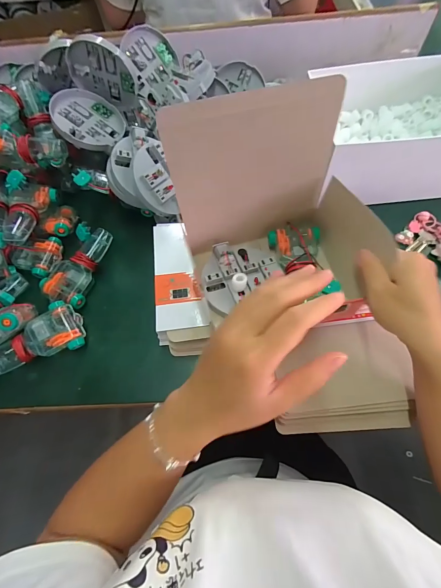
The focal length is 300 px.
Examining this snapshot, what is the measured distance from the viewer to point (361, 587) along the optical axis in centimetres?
16.5

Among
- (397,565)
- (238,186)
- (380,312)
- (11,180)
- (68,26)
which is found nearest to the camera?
(397,565)

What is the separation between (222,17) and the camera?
27.34 inches

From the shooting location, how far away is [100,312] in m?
0.418

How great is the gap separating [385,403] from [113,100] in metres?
0.603

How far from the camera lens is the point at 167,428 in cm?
23.4

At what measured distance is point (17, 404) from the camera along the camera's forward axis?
42.5cm

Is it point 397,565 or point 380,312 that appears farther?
point 380,312

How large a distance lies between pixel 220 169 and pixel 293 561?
13.08 inches

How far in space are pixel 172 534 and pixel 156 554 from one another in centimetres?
1.8

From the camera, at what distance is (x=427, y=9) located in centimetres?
49.4

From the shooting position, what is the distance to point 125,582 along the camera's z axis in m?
0.169

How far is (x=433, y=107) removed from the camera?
19.70 inches

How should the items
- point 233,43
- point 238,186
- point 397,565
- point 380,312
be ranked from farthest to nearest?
1. point 233,43
2. point 238,186
3. point 380,312
4. point 397,565

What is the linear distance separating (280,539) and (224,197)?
1.033 ft

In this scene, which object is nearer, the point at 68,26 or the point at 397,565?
the point at 397,565

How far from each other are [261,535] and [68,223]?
459mm

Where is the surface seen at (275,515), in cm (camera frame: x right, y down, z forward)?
(3.7, 15.2, 20.3)

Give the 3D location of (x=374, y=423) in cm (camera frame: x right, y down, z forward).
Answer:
(17.5, 14.7, 33.5)

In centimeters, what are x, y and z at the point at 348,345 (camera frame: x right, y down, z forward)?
(15.0, 6.0, 34.7)

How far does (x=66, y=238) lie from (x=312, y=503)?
0.461 meters

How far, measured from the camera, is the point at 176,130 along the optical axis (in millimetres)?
275

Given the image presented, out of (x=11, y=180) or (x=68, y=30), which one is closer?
(x=11, y=180)
